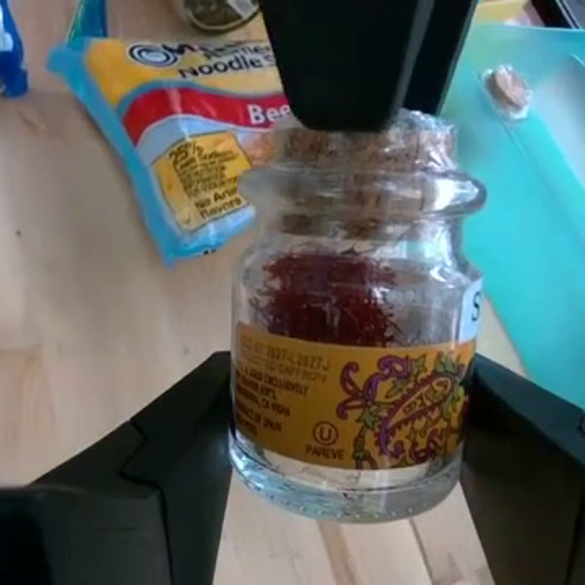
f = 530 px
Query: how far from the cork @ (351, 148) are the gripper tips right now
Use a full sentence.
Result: The straight-line distance between the gripper tips and the cork @ (351, 148) is 2.0 inches.
